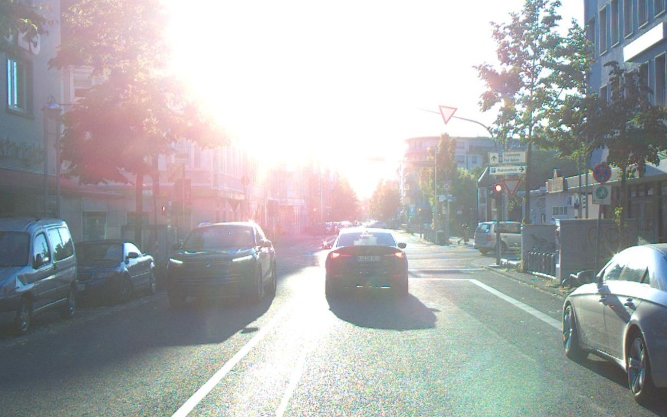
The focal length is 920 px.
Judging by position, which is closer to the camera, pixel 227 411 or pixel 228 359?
pixel 227 411

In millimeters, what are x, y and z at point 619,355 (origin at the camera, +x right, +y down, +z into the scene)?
(2984, 1459, 9444)

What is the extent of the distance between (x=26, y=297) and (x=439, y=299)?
333 inches

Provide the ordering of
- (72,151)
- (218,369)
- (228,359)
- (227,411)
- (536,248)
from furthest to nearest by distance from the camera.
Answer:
(536,248)
(72,151)
(228,359)
(218,369)
(227,411)

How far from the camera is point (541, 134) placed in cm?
3084

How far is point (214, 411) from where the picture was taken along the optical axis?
25.2 ft

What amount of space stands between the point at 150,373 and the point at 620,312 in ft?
16.0

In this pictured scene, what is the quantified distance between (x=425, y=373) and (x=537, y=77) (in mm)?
22432

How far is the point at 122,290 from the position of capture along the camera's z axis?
20.3 metres

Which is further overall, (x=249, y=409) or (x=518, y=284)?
(x=518, y=284)

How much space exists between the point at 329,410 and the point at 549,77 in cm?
2408

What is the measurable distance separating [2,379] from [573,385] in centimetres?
598

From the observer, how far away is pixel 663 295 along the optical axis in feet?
25.8

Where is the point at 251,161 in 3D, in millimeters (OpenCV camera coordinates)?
(-6851, -3795, 78488)

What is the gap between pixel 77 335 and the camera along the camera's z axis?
46.7ft

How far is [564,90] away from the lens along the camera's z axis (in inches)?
1239

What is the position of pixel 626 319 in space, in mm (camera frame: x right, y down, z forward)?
(2857, 1037, 8827)

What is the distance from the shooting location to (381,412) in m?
7.51

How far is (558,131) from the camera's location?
3189 cm

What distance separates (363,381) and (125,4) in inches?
757

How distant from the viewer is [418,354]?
11.0 meters

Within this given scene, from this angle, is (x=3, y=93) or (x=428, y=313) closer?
(x=428, y=313)

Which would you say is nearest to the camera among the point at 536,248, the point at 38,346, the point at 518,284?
the point at 38,346
